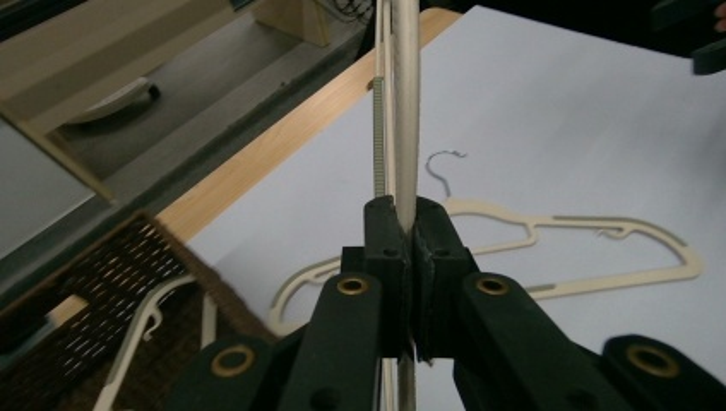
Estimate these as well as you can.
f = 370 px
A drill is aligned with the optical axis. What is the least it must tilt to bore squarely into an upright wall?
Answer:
~53°
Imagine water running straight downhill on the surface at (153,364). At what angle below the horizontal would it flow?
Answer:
~3°
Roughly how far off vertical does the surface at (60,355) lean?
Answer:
~2°
